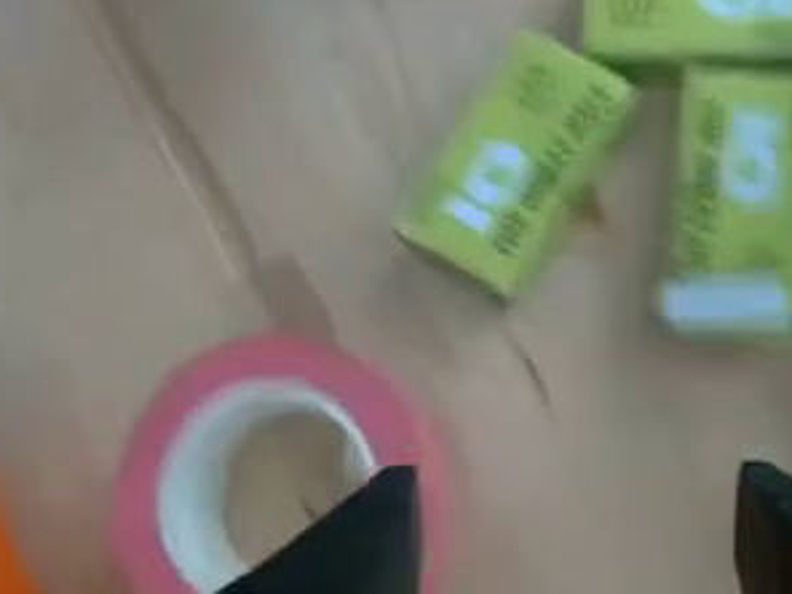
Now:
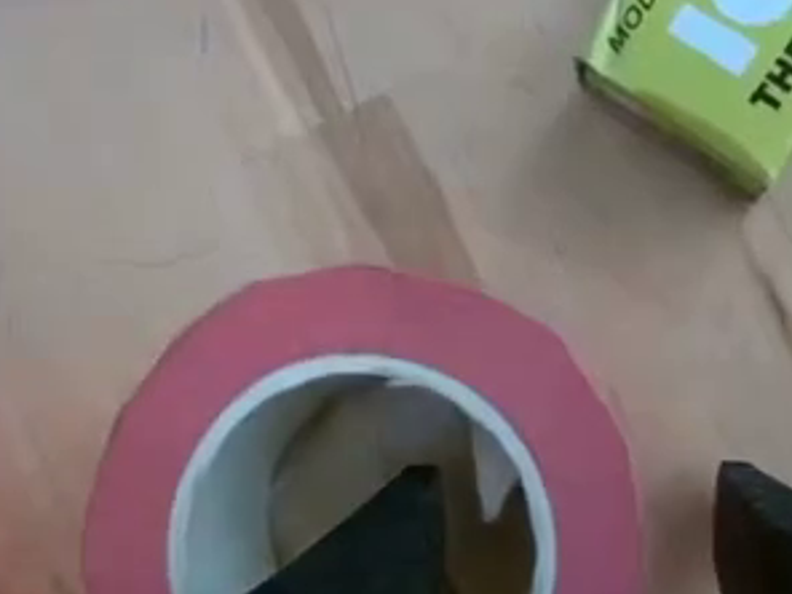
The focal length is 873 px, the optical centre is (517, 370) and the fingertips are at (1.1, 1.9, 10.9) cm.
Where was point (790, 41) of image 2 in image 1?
[513, 216]
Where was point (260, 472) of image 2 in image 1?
[219, 467]
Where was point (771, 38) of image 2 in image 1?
[503, 215]
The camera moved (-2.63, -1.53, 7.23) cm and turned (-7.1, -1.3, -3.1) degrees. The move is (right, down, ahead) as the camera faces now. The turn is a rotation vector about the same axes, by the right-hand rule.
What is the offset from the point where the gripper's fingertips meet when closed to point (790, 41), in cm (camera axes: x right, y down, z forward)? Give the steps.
Match in image 1: (513, 216)
Lens distortion: small
With the camera's turn undone = (513, 216) rotated by (7.1, 1.3, 3.1) degrees = (545, 102)
Disparity in x = 545 − 790 = -245 px
Pixels from centre = 545 − 517 = 28 px
Depth = (focal length × move right − pixels from centre × move ahead) / disparity = (873 × (-2.63) − 28 × 7.23) / (-245) = (-2295.99 − 202.44) / (-245) = -2498.43 / (-245) = 10.2 cm
Right of the camera = (x − centre x) × depth / focal length = (790 − 517) × 10.2 / 873 = 3.2 cm
Down from the camera = (y − centre y) × depth / focal length = (41 − 370) × 10.2 / 873 = -3.8 cm
From the fingertips = (right, down, depth) − fingertips = (3.2, -3.8, 10.2) − (1.1, 1.9, 10.9) = (2.1, -5.7, -0.7) cm
Between the fingers? no
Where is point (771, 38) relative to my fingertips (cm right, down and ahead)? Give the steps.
Match in image 1: (503, 215)
Lens distortion: small
With the camera's turn undone = (503, 215) rotated by (7.1, 1.3, 3.1) degrees = (534, 100)
Disparity in x = 534 − 771 = -237 px
Pixels from centre = 534 − 517 = 17 px
Depth = (focal length × move right − pixels from centre × move ahead) / disparity = (873 × (-2.63) − 17 × 7.23) / (-237) = (-2295.99 − 122.91) / (-237) = -2418.9 / (-237) = 10.2 cm
Right of the camera = (x − centre x) × depth / focal length = (771 − 517) × 10.2 / 873 = 3.0 cm
Down from the camera = (y − centre y) × depth / focal length = (38 − 370) × 10.2 / 873 = -3.9 cm
From the fingertips = (right, down, depth) − fingertips = (3.0, -3.9, 10.2) − (1.1, 1.9, 10.9) = (1.9, -5.8, -0.7) cm
Between the fingers? no
